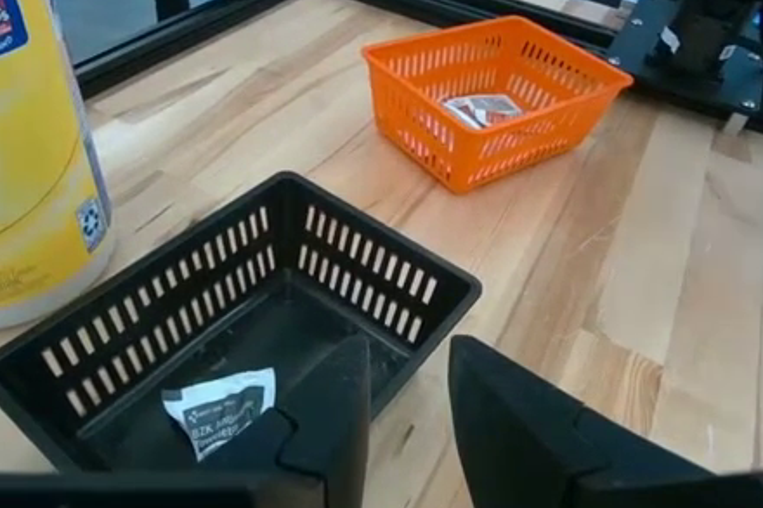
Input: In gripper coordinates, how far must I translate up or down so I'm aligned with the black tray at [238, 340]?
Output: Down: 0.07 m
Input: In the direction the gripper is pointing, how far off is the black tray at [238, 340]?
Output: About 0.15 m
